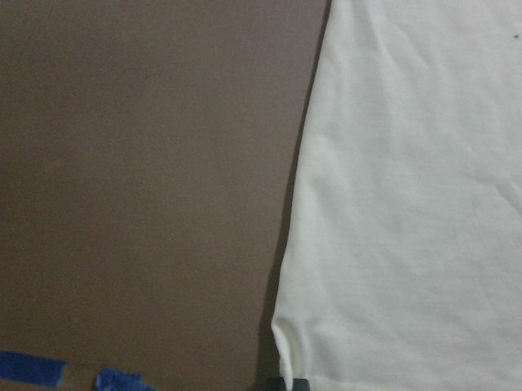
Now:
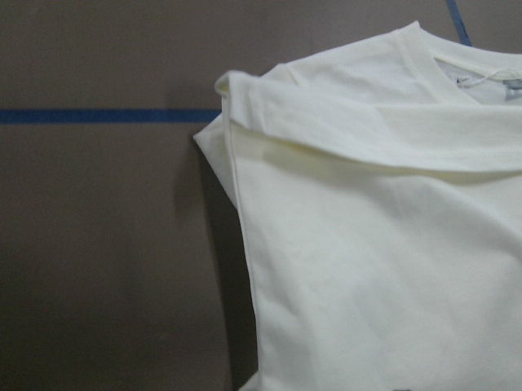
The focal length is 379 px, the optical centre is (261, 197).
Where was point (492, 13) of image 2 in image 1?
out of view
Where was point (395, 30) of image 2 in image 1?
out of view
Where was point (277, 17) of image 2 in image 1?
out of view
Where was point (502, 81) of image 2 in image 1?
out of view
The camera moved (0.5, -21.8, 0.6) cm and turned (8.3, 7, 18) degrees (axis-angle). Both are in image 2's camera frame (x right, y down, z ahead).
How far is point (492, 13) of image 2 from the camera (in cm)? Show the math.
Same point in image 1: out of view, so can't triangulate
Estimated depth ≈ 34.1 cm
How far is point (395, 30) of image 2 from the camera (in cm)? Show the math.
Same point in image 1: out of view, so can't triangulate
Estimated depth ≈ 30.7 cm
